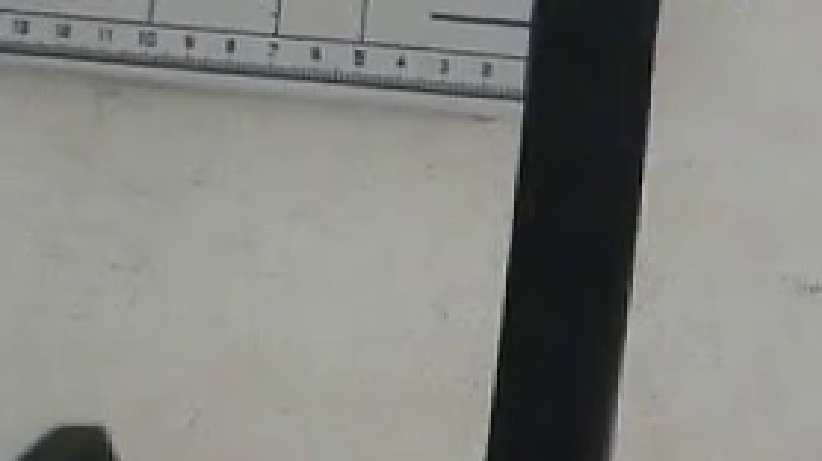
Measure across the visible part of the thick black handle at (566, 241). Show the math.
True size ≈ 1.7 cm
Endpoints: (514, 235), (634, 249)
Size in pixels = √((634 − 514)² + (249 − 235)²) = 121 px
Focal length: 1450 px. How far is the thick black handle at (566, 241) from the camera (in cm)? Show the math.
Depth = focal length × true size ÷ size in pixels = 1450 × 1.7 ÷ 121 = 20.4 cm
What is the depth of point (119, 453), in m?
0.38
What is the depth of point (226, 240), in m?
0.38
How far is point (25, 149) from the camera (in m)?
0.38
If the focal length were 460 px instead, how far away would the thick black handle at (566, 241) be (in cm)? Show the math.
Depth = focal length × true size ÷ size in pixels = 460 × 1.7 ÷ 121 = 6.5 cm
